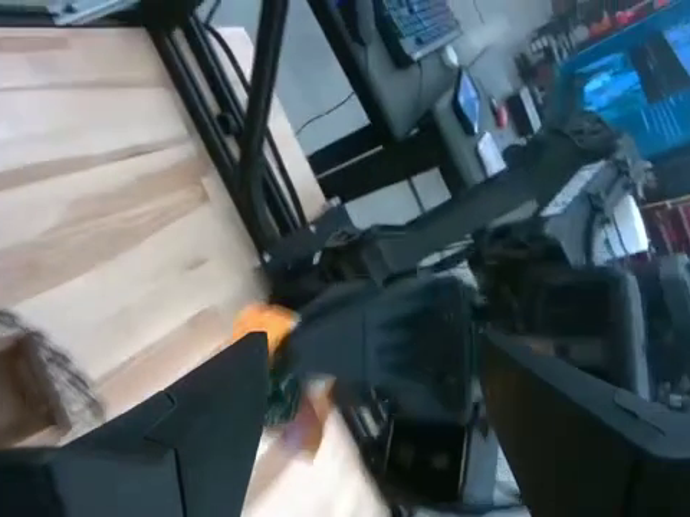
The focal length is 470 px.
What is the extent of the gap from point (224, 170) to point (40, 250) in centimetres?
23.9

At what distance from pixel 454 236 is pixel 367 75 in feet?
1.478

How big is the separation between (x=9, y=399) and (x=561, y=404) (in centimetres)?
39.0

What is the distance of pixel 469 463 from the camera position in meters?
0.228

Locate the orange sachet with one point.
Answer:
[266, 323]

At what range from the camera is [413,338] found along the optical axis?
198 mm

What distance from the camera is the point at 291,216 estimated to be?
2.132 feet

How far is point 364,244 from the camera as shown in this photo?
1.725 ft

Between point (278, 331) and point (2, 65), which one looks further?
point (2, 65)

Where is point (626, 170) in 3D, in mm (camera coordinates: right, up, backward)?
(249, 78, -421)

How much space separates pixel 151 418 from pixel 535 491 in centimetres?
6.5

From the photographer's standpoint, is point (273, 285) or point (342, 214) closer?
point (273, 285)

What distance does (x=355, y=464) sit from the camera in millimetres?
640

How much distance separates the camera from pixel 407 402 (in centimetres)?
19.4

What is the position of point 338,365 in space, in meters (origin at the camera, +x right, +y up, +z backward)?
(-0.003, -0.040, -0.175)

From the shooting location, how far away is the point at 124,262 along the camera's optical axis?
449 mm

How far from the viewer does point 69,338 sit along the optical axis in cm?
39.2

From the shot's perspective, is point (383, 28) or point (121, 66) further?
point (383, 28)
